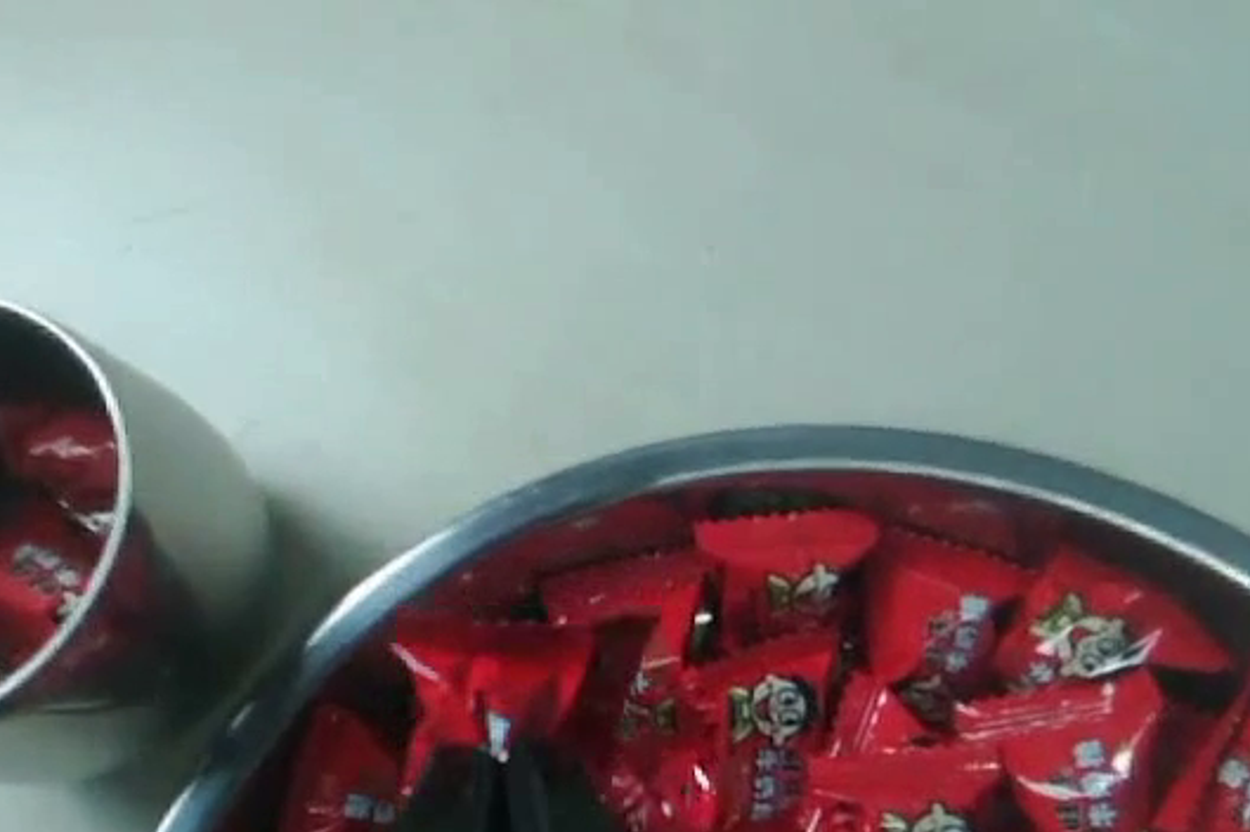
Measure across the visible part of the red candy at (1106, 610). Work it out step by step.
Actual size ~ 1.7 cm
Edge pixels: (1103, 567), (1112, 673)
Size in the image = sqrt((1112 - 1103)**2 + (673 - 567)**2) = 106 px
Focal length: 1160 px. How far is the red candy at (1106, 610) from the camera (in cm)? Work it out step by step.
Depth = focal length * actual size / size in the image = 1160 * 1.7 / 106 = 18.6 cm
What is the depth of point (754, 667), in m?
0.197
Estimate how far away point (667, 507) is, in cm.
19.5
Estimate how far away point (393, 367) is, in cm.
24.1
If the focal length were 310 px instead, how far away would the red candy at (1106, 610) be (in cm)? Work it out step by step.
Depth = focal length * actual size / size in the image = 310 * 1.7 / 106 = 5.0 cm
